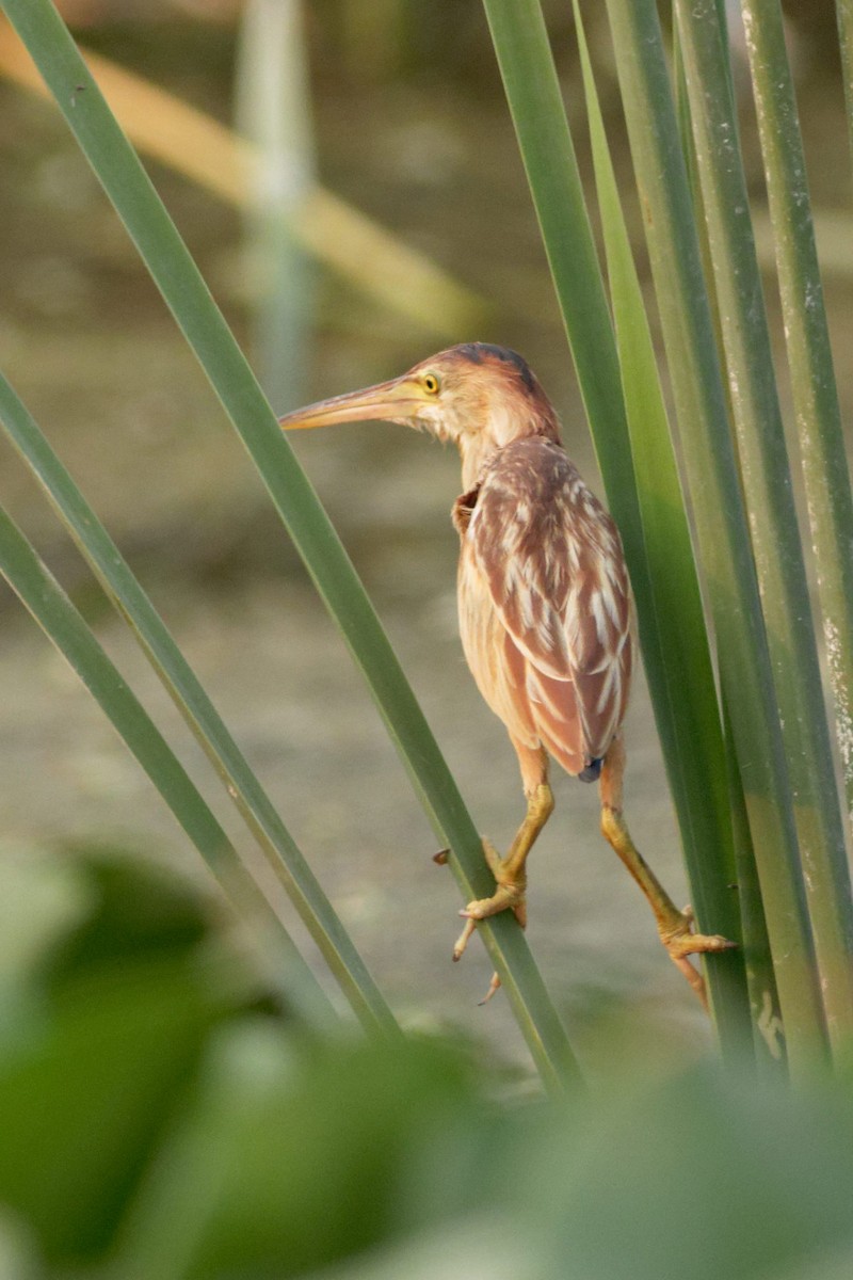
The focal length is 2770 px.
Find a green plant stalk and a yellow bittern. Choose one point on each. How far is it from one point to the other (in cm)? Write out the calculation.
Green plant stalk: at (742, 821), depth ~ 106.4 cm
Yellow bittern: at (531, 603), depth ~ 120.8 cm
Offset in the image plane ~ 11.4 cm
Depth offset = 120.8 - 106.4 = 14.4 cm
Distance = sqrt(offset in the image plane**2 + depth offset**2) = sqrt(11.4**2 + 14.4**2) = 18.4 cm
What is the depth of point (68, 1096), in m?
0.79
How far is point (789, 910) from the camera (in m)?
1.04
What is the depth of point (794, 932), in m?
1.04
